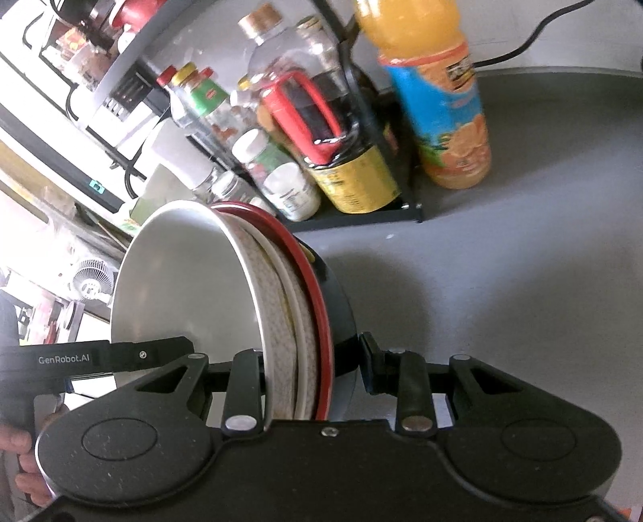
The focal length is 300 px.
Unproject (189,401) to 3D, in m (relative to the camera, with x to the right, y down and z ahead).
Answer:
(-0.035, 0.034, 0.063)

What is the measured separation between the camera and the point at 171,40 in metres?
0.331

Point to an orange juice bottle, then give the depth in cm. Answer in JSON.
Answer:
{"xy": [437, 105], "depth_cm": 22.3}

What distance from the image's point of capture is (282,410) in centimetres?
8.7

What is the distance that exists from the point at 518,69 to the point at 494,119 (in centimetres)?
9.8

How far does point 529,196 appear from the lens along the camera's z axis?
0.275 metres

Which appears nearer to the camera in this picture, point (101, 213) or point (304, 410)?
point (304, 410)

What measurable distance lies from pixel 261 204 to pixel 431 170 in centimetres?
24.2

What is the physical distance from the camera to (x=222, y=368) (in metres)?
0.090

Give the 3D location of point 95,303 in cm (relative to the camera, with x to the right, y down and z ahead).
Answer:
(-102.6, 17.2, 101.6)

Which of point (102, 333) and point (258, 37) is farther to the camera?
point (102, 333)

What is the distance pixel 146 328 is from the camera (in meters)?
0.173

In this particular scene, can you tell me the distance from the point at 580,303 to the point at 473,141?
0.192m

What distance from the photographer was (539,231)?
0.834 feet

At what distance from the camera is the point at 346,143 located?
26.9 cm

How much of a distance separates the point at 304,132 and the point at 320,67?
6.3 centimetres

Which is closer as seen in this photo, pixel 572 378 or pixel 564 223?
pixel 572 378

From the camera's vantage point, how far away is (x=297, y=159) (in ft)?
1.163
